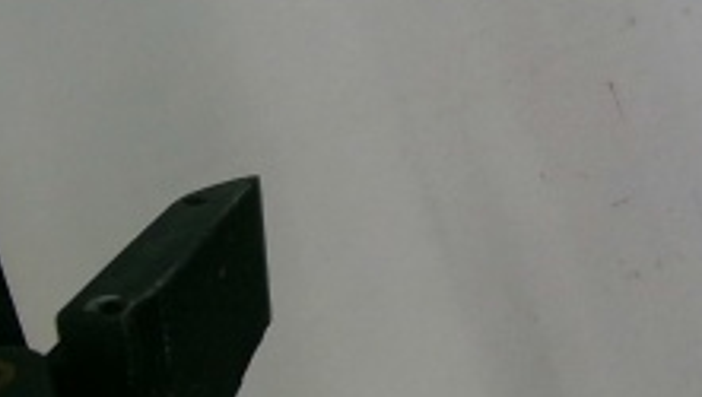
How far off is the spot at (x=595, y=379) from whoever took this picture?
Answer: Around 24.4 cm.
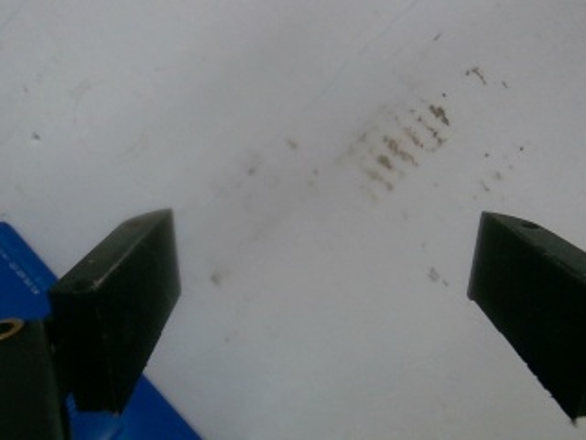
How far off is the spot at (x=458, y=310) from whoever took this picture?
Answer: Around 26.3 cm.
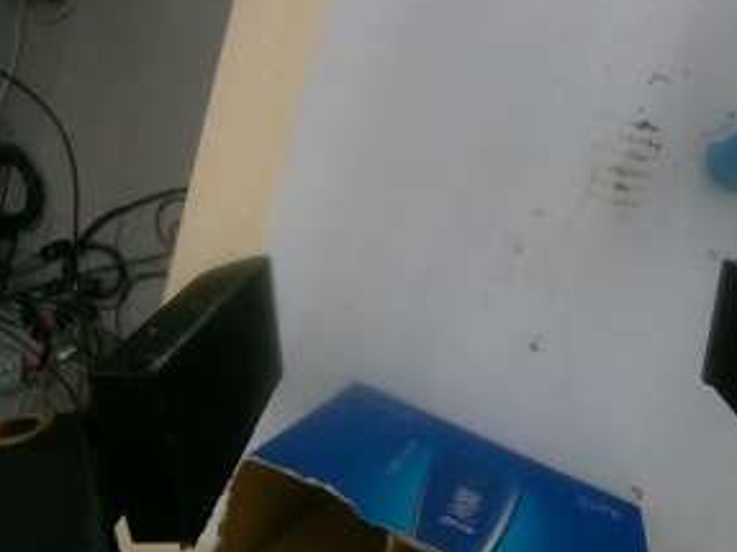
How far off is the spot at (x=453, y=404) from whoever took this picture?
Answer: Around 44.5 cm.
